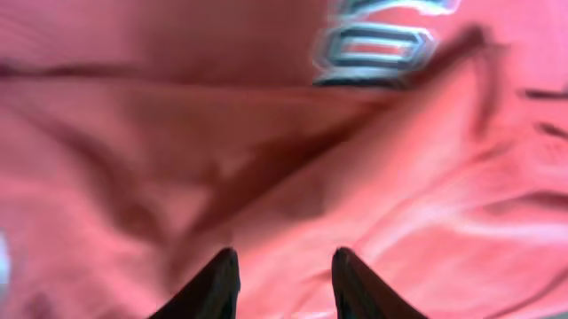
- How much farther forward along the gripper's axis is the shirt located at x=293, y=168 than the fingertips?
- About 4.4 centimeters
